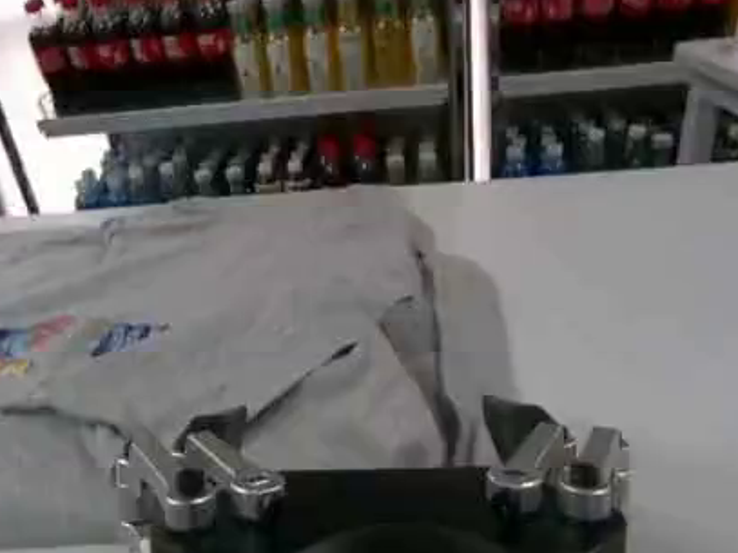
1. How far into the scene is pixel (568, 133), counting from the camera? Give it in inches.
52.3 inches
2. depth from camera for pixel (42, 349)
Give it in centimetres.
36.0 centimetres
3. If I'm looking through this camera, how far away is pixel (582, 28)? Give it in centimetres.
118.3 centimetres
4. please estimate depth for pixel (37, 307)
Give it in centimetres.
41.0 centimetres
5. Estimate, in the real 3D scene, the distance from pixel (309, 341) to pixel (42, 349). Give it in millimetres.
172 millimetres
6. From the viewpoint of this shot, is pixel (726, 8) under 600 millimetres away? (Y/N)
N
